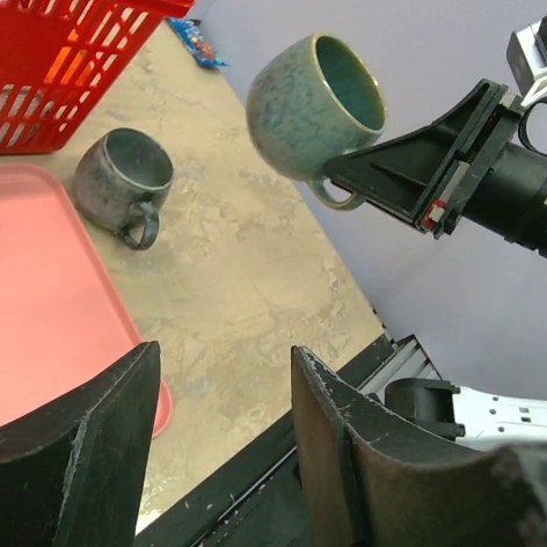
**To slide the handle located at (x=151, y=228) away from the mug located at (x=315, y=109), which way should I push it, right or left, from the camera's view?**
left

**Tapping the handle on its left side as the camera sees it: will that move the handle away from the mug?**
no

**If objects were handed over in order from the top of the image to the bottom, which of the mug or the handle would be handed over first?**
the mug

